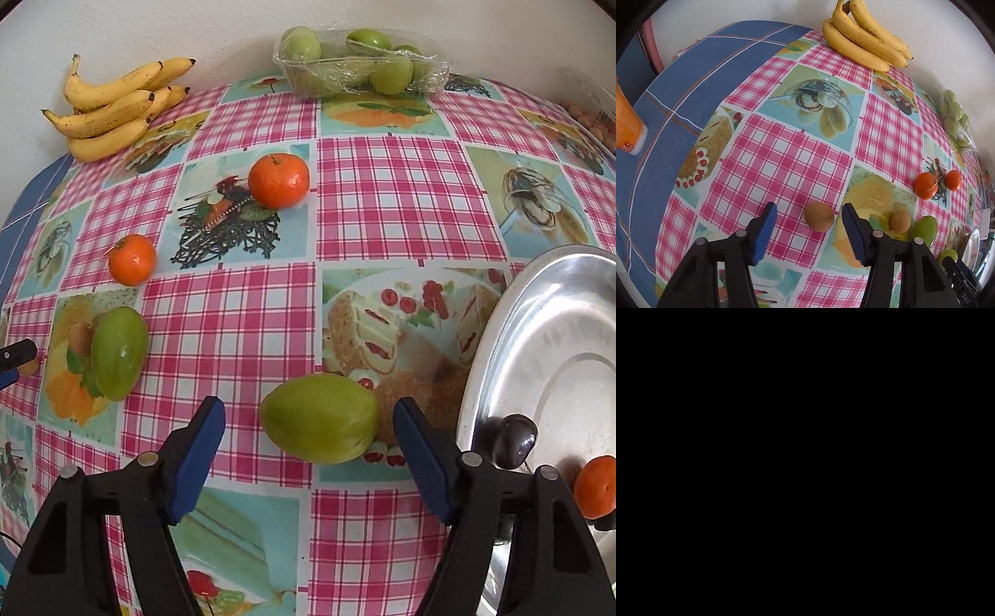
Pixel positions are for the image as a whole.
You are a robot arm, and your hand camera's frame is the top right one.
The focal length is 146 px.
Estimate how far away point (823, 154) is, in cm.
15.1
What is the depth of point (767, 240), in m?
0.082
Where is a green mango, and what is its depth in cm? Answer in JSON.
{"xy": [924, 229], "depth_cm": 12.0}
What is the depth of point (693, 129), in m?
0.132
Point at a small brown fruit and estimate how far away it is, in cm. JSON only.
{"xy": [819, 220], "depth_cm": 11.1}
